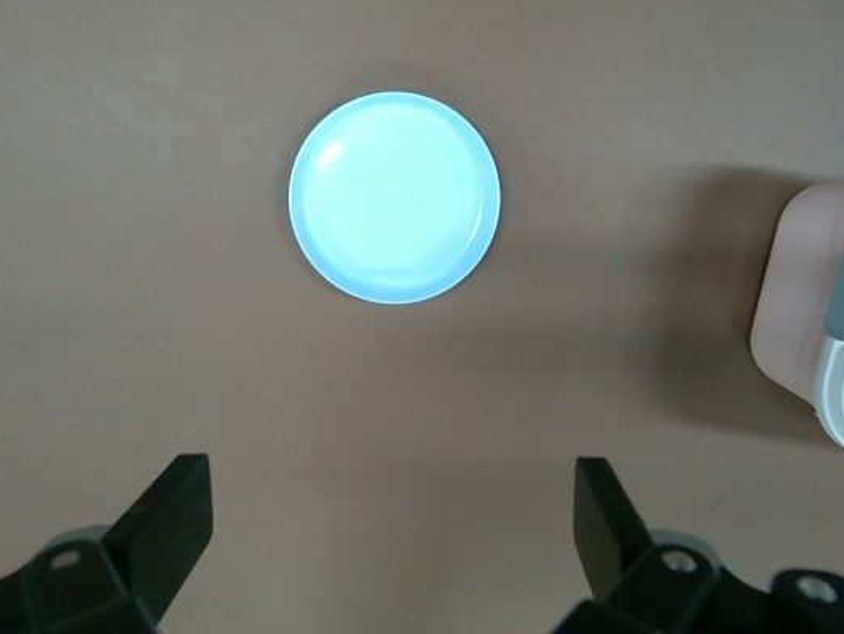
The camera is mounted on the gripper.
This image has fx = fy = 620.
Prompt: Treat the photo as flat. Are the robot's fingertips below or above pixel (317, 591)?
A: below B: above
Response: B

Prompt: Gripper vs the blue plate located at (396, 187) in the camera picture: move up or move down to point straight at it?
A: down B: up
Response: B

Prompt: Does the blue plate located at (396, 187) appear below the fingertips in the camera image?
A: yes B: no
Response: B

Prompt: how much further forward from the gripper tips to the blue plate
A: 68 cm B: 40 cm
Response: B

